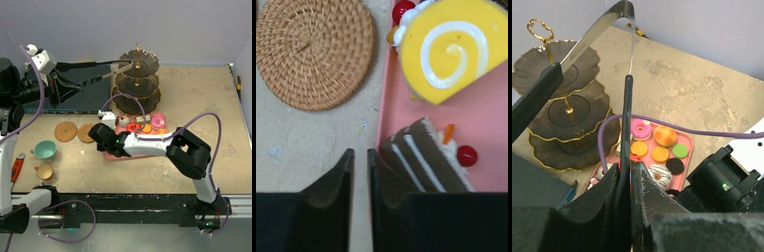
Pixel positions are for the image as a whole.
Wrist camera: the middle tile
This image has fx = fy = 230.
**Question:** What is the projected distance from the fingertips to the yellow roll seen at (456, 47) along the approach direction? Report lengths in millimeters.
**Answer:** 23

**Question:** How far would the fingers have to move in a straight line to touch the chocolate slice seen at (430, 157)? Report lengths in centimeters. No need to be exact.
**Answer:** 4

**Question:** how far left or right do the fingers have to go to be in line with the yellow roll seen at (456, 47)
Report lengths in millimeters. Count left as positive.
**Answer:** -49

